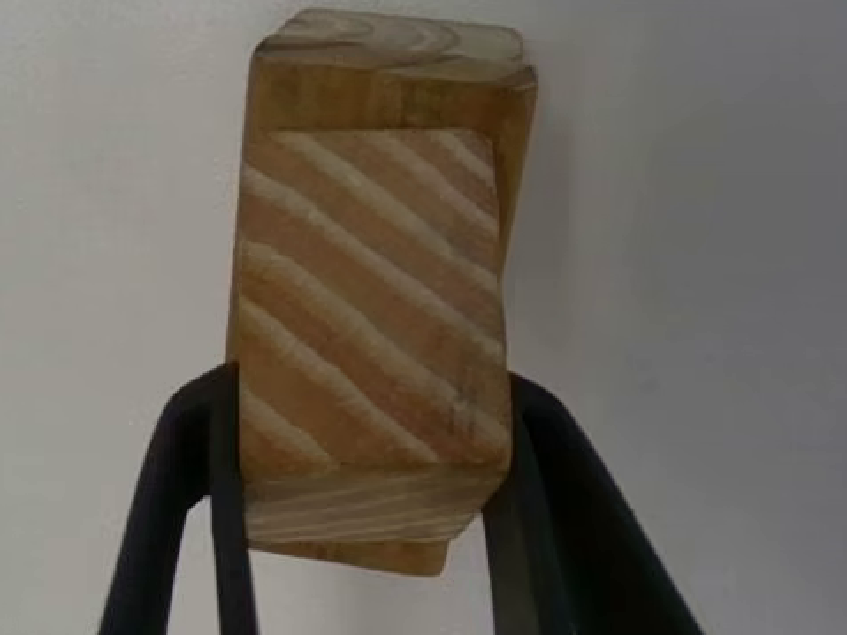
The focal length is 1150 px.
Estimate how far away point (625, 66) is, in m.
0.149
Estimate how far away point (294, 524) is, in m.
0.119
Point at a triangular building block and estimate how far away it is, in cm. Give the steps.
Position in the image: (373, 317)
Edges: (232, 357), (502, 340)
Size in pixels = sqrt((502 - 232)^2 + (357 - 340)^2) = 271 px
Physical size ≈ 2.6 cm
Depth = focal length * physical size / size in pixels = 1150 * 2.6 / 271 = 11.0 cm
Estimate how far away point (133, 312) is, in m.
0.180
